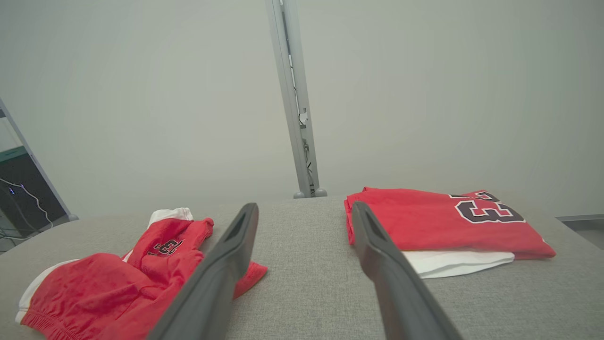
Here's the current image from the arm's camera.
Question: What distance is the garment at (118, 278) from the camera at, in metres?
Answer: 0.243 m

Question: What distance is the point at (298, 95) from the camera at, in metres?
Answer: 0.657 m

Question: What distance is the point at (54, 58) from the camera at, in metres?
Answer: 0.658 m

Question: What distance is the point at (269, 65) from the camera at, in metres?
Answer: 0.621 m

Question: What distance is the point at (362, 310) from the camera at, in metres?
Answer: 0.216 m

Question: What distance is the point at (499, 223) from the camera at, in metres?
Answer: 0.269 m

